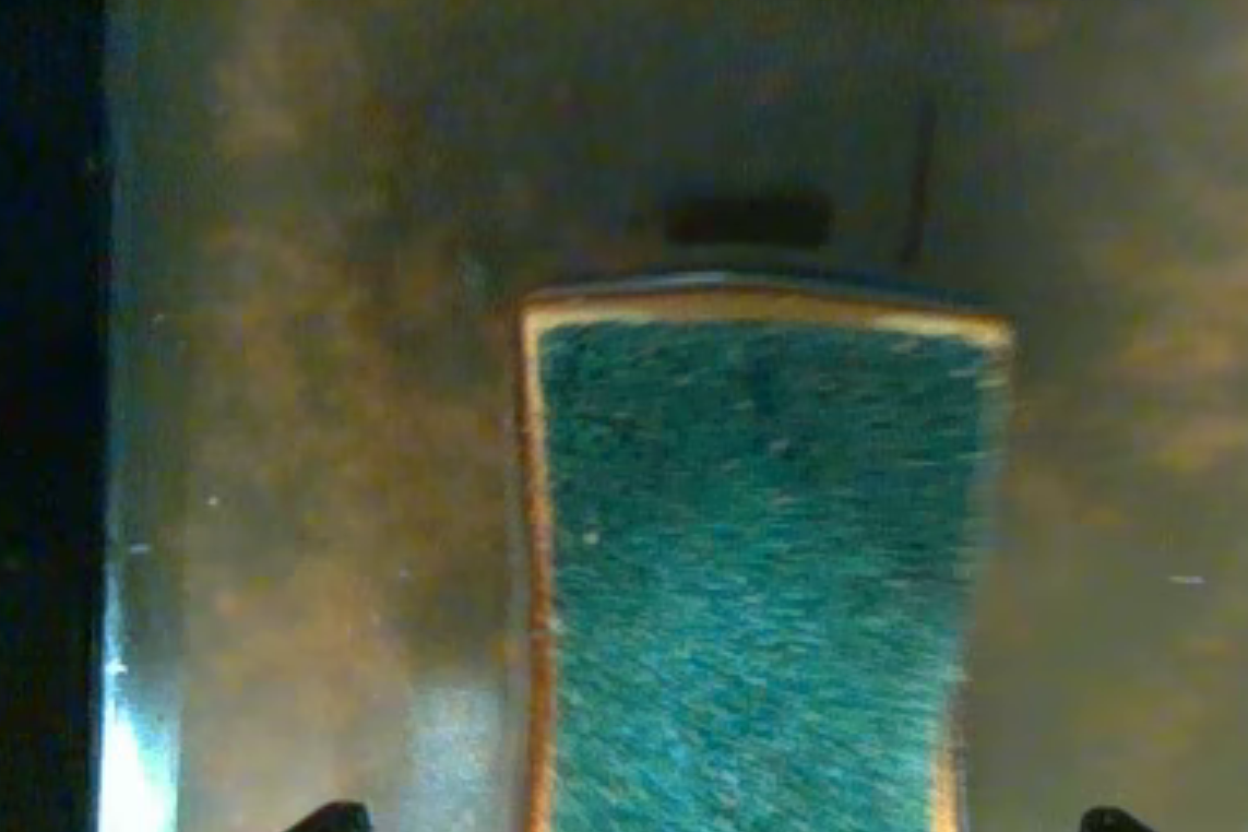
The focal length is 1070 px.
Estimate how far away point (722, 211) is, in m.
0.134
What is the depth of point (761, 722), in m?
0.118
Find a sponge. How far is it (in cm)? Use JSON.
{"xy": [761, 417], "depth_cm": 11.1}
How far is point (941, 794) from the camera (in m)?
0.121
